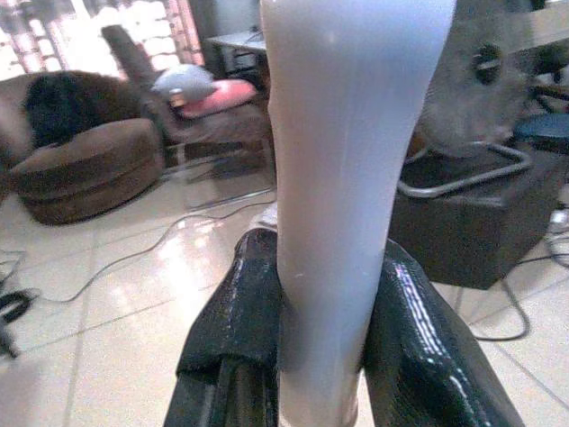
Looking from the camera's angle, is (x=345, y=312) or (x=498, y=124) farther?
(x=498, y=124)

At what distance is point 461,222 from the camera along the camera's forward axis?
37.02 inches

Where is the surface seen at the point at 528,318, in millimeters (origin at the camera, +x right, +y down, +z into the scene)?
(620, 267, 926)

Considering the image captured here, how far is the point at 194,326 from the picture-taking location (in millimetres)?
62

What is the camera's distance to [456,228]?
37.59 inches

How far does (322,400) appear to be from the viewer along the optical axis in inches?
3.20

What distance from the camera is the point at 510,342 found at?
2.895 ft

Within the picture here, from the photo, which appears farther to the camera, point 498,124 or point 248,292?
point 498,124

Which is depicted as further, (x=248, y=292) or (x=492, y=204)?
(x=492, y=204)

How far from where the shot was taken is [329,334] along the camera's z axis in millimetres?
70

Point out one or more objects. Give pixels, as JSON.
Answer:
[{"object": "pale broom handle", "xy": [352, 178]}]

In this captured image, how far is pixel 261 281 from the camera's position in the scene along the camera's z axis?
0.064 meters

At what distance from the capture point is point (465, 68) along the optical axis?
2.822ft

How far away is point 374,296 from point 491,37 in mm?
1019

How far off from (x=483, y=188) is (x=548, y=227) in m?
0.403

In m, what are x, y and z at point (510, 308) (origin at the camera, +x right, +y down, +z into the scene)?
(0.598, 0.251, 0.959)

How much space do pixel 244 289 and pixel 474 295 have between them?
3.651 feet

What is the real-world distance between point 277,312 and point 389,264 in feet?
0.085
